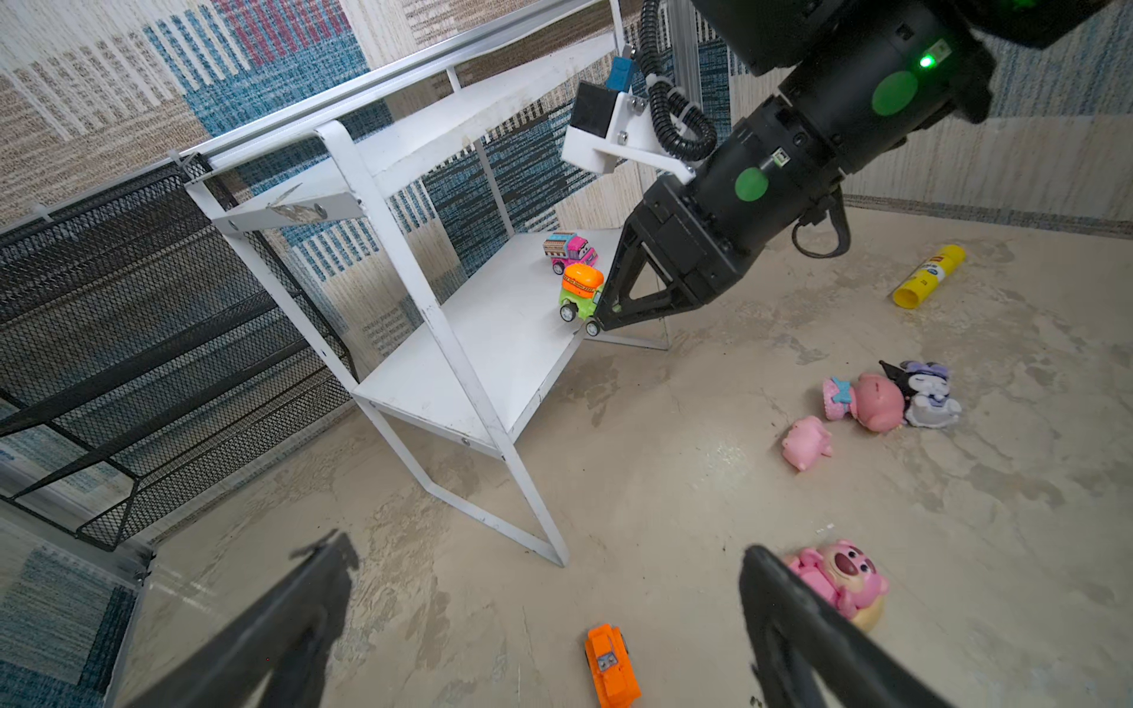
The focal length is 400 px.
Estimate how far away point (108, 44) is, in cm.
42.0
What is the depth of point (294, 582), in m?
0.079
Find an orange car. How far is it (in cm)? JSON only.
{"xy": [610, 665], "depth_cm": 27.9}
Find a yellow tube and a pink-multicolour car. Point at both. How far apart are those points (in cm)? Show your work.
Yellow tube: pixel (928, 275), depth ≈ 44.0 cm
Pink-multicolour car: pixel (569, 251), depth ≈ 39.9 cm
Gap across the image ≈ 40.4 cm
Depth gap = 44.0 - 39.9 = 4.1 cm
Straight-line distance = √(gap across the image² + depth gap²) = √(40.4² + 4.1²) = 40.6 cm
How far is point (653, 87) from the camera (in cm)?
22.8
